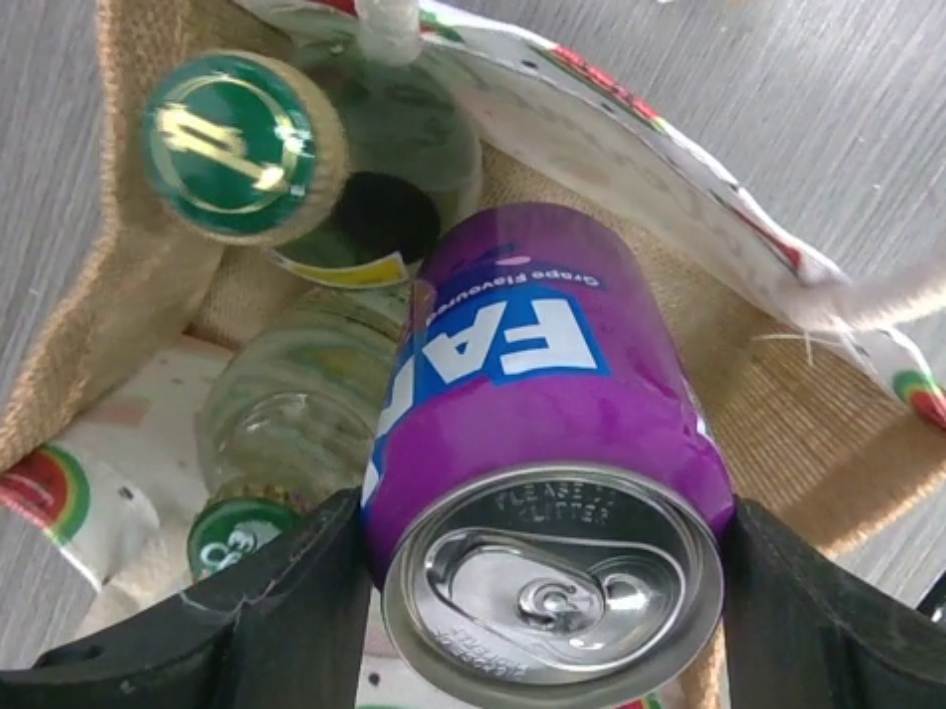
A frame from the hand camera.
I'm wondering whether the green bottle cap near (241,138) is less wide than 0.05 metres. yes
Work out how far the green bottle cap near (241,138) is from the camera's viewpoint. (in m) 0.109 metres
Need depth of the canvas bag near (839,437) from the camera. (in m) 0.212 metres
